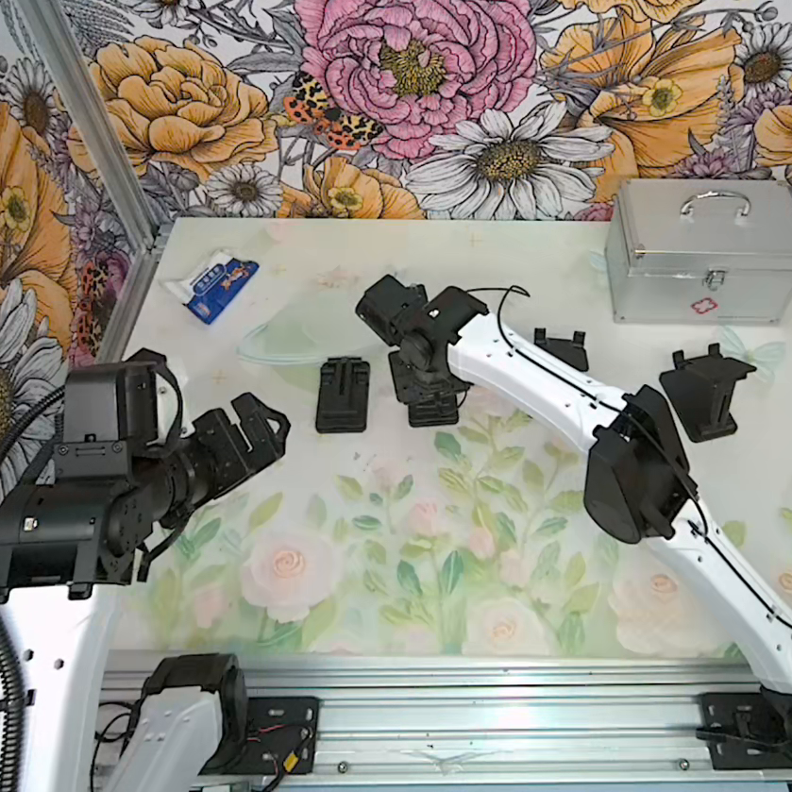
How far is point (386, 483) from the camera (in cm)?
94.0
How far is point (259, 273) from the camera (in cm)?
117.8
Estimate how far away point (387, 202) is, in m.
1.249
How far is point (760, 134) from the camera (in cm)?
113.6
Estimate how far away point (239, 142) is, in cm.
114.9
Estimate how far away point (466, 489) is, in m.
0.937
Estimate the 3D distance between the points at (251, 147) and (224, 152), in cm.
4.7
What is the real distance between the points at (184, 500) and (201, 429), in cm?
6.5
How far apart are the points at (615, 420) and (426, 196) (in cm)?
69.1
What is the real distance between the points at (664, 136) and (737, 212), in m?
0.190
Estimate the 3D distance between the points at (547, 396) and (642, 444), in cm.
11.0
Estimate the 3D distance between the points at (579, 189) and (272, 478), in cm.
67.8
